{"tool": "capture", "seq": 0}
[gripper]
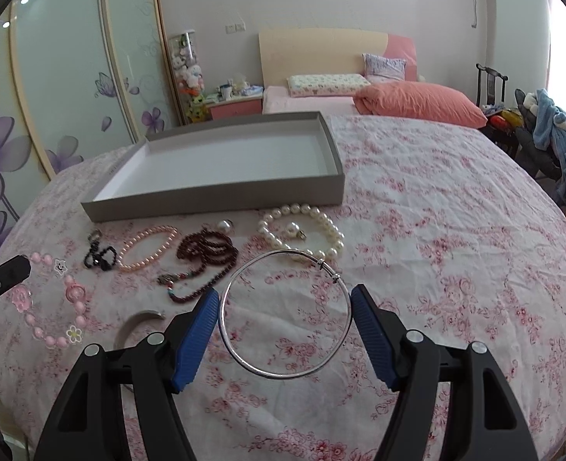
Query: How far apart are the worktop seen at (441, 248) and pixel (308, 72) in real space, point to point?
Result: 85.7 inches.
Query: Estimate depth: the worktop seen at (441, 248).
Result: 7.1 inches.
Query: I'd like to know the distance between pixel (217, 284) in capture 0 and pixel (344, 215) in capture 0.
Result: 5.1 inches.
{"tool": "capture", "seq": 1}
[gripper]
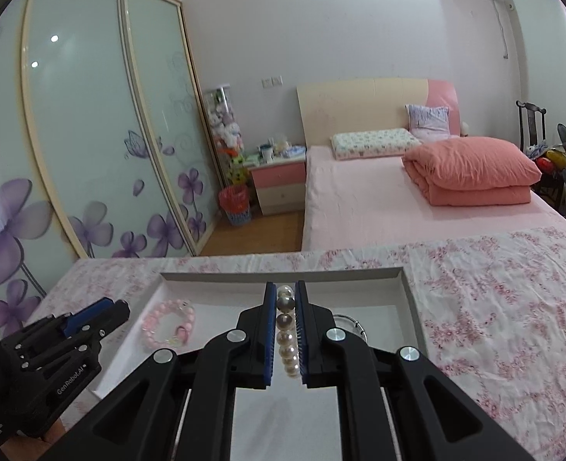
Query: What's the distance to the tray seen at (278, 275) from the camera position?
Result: 11.0 inches.
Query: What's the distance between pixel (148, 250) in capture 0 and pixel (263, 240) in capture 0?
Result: 4.6 inches.
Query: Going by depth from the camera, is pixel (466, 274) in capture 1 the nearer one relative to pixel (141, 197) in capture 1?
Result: Yes.
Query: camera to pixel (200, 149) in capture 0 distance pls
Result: 14.2 inches.
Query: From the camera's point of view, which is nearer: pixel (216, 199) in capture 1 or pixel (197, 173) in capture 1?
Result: Pixel (197, 173) in capture 1.
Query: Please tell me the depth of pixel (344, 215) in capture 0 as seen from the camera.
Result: 8.7 inches.
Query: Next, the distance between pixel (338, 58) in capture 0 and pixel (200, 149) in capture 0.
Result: 80.6 inches.
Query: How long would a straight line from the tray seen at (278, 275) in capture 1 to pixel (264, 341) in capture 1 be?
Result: 8.1 inches.
